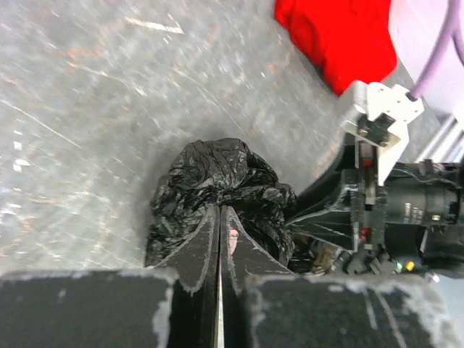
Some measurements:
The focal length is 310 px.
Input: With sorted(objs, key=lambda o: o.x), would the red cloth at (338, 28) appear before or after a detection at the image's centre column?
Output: After.
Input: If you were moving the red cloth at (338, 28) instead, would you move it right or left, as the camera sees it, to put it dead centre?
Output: Left.
